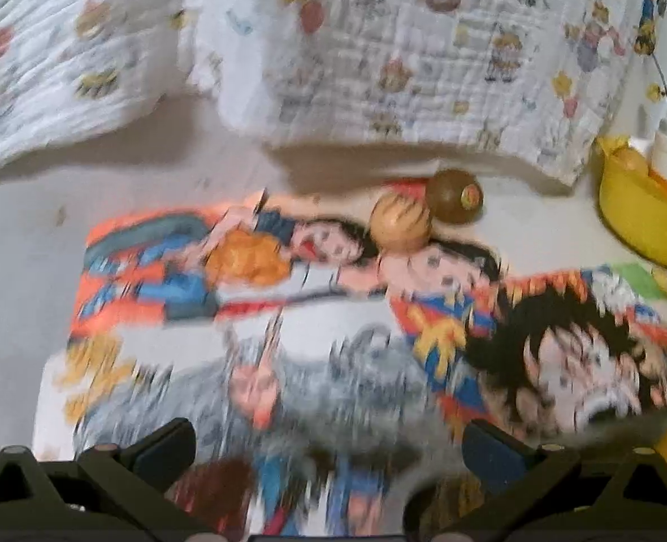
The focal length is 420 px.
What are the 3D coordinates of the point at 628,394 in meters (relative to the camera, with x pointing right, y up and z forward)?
(0.227, -0.087, 0.251)

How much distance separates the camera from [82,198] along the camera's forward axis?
0.344 m

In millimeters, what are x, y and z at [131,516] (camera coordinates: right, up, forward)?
(-37, -43, 60)

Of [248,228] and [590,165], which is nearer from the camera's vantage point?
[248,228]

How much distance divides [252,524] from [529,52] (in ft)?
1.475

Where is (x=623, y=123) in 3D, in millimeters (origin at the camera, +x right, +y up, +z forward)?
(396, 217, 450)

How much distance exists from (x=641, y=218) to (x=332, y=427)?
0.411 meters

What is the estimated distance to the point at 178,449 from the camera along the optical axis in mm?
114

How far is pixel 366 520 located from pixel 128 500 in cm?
15.1

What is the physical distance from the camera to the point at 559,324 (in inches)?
12.00

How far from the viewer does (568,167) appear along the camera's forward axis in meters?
0.440

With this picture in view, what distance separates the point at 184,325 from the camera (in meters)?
0.275

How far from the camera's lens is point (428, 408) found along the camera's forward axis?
242 mm

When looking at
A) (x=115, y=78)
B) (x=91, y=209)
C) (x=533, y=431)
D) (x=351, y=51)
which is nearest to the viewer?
(x=533, y=431)

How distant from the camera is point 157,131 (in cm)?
33.2

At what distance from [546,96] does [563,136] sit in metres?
0.054

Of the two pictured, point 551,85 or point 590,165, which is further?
point 590,165

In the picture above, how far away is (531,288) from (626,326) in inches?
4.09

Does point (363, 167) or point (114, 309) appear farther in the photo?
point (363, 167)

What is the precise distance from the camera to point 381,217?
0.347m

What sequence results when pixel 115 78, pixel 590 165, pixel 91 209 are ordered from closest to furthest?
pixel 115 78 → pixel 91 209 → pixel 590 165

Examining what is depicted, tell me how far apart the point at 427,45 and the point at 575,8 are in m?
0.179

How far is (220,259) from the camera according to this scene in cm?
34.0
